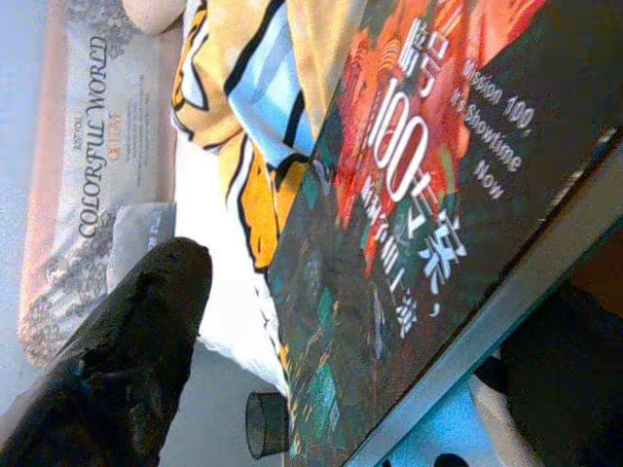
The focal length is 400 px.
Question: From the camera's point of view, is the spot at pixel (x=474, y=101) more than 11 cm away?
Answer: no

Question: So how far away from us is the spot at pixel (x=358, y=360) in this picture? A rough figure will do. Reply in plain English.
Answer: Approximately 12 cm.

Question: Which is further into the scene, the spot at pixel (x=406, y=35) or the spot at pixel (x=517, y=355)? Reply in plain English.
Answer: The spot at pixel (x=406, y=35) is farther.

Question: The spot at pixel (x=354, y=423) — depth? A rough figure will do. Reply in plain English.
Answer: Approximately 12 cm.

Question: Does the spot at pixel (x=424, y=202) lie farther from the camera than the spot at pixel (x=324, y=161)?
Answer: no

